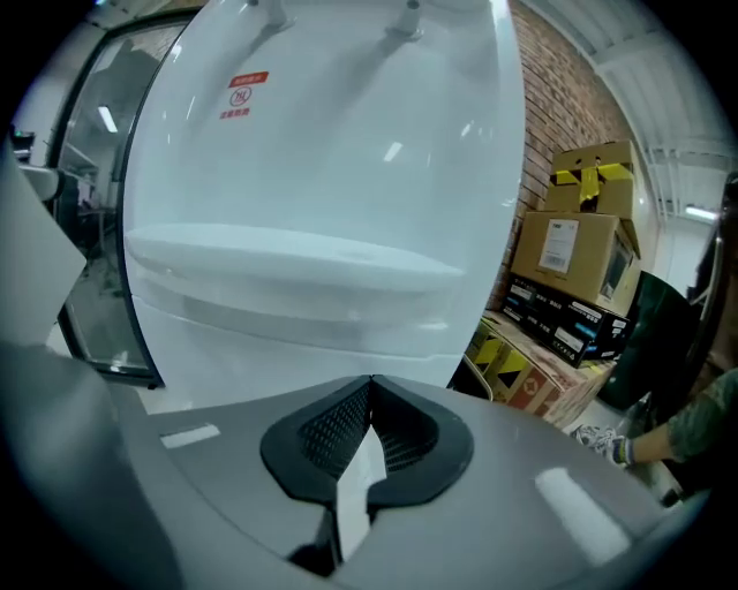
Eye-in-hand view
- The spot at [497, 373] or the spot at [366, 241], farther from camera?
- The spot at [497, 373].
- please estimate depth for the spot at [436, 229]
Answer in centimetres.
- 10.8 centimeters.
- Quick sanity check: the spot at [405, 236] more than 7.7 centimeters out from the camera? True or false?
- True.
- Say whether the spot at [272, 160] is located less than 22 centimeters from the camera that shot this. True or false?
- True.
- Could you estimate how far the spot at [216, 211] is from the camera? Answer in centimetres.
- 11.2 centimeters.
